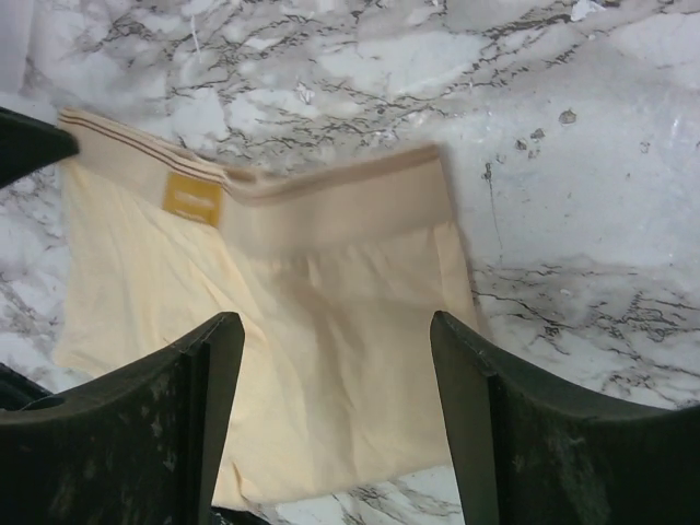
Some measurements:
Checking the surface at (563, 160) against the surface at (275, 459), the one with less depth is the surface at (563, 160).
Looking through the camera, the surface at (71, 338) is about 14.0 inches away.
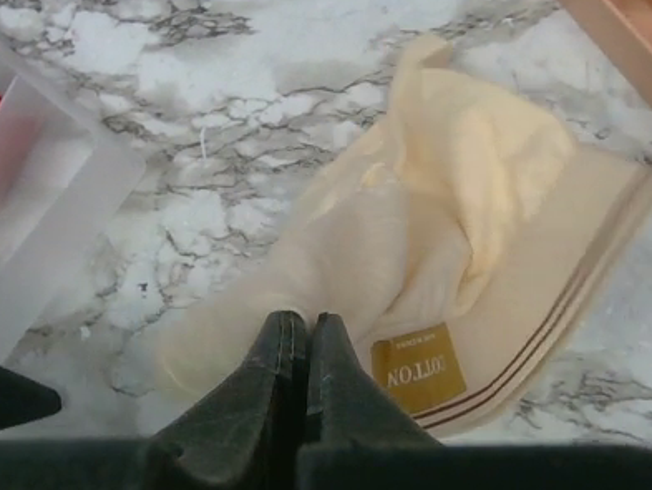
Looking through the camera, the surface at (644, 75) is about 13.0 inches away.
